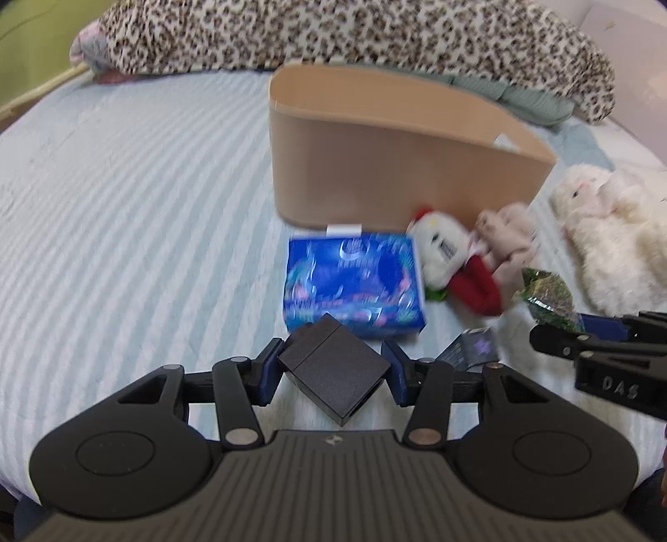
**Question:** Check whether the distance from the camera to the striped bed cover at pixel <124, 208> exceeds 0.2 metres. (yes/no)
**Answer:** yes

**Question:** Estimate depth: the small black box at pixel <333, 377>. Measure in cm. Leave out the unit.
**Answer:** 12.0

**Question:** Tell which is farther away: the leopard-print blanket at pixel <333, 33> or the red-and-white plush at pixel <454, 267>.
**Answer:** leopard-print blanket

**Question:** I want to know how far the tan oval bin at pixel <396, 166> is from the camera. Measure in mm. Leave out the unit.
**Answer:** 231

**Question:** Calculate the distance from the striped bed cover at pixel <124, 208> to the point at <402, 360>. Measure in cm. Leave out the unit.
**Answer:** 31.8

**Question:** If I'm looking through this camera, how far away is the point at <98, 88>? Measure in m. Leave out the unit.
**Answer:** 0.569

